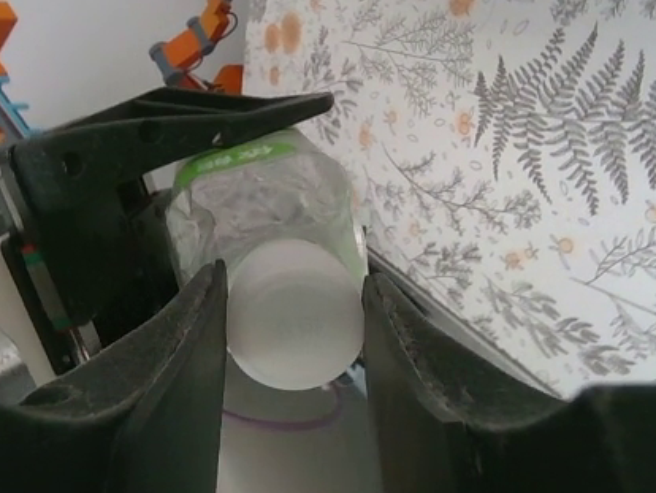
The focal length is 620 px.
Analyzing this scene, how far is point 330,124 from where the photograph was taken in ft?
1.841

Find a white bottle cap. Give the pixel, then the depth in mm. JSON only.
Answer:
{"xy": [295, 327], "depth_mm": 142}

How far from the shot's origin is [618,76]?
12.62 inches

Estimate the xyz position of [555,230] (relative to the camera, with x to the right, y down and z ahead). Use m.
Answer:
(0.133, -0.010, 0.370)

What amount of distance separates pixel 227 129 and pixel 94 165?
0.050m

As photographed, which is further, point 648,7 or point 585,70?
point 585,70

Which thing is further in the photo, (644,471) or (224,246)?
(224,246)

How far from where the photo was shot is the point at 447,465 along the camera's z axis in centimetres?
6.6

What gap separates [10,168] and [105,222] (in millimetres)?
45

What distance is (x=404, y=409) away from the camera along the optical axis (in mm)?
92

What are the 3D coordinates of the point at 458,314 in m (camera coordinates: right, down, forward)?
(0.093, 0.048, 0.453)

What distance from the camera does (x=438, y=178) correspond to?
450 mm

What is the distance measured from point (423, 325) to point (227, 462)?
88.4 cm

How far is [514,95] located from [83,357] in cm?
29.2

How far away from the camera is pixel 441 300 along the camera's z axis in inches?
18.40

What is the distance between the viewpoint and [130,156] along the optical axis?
201mm

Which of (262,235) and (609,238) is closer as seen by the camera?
(262,235)

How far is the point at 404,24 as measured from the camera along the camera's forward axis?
456mm
